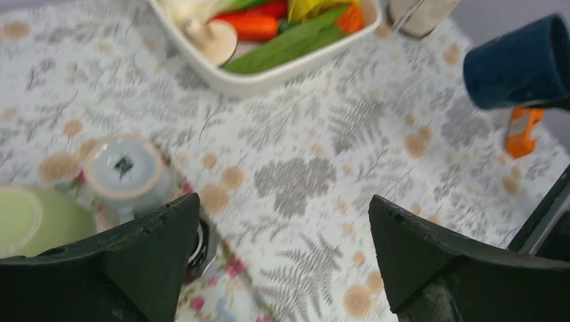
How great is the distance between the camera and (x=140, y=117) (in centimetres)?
39.2

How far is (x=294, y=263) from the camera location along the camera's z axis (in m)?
0.383

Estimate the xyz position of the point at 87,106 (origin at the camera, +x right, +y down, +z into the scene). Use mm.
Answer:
(-261, -76, 376)

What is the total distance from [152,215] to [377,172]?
41.9cm

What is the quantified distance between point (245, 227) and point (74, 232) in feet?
0.601

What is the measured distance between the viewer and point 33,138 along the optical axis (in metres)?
0.344

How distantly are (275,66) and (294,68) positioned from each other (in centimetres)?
3.5

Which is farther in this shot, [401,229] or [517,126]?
[517,126]

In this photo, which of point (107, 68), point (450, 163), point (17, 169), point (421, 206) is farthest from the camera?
point (450, 163)

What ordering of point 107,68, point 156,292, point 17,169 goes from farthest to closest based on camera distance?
point 107,68 > point 17,169 > point 156,292

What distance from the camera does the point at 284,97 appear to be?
0.475m

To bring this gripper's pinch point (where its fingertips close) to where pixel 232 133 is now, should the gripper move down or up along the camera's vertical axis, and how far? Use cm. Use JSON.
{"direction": "up", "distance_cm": 6.3}

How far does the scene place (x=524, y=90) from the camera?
0.304 m

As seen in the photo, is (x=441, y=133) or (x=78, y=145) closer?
(x=78, y=145)

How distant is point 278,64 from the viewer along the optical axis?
0.431 meters

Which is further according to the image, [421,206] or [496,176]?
[496,176]

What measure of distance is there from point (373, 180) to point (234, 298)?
273 mm

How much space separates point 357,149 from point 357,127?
4.3cm

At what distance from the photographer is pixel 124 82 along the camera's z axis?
1.320ft

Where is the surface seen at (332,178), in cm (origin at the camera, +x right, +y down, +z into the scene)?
(7.1, 2.3, 44.6)

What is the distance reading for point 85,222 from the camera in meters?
0.300

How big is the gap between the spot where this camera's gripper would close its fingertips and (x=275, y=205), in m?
0.258

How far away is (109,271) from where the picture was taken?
0.074 metres

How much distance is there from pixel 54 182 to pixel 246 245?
238mm

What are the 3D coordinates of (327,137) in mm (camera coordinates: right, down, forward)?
(66, -43, 471)

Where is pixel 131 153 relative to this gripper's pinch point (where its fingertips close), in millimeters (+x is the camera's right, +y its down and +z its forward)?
(-149, -29, 132)

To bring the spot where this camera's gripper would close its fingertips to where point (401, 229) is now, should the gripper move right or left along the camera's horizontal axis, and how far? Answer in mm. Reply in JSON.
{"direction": "right", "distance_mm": 44}
